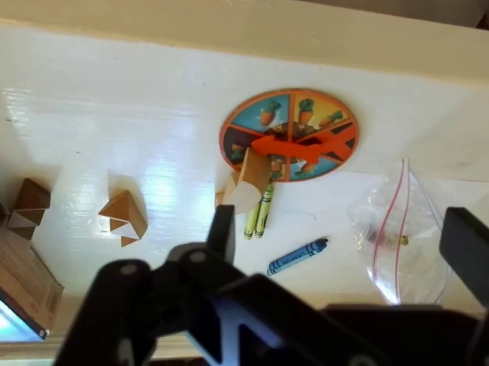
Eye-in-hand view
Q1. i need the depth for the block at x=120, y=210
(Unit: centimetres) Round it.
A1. 30 cm from the camera.

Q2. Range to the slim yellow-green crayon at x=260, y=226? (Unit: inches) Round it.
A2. Estimated at 14 in.

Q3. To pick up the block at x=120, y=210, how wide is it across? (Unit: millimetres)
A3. Approximately 27 mm.

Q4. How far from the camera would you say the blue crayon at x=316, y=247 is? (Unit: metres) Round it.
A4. Looks like 0.40 m.

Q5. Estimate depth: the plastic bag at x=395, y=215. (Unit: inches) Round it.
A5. Somewhere near 14 in.

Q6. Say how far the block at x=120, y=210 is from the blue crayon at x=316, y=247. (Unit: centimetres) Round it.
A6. I get 20 cm.

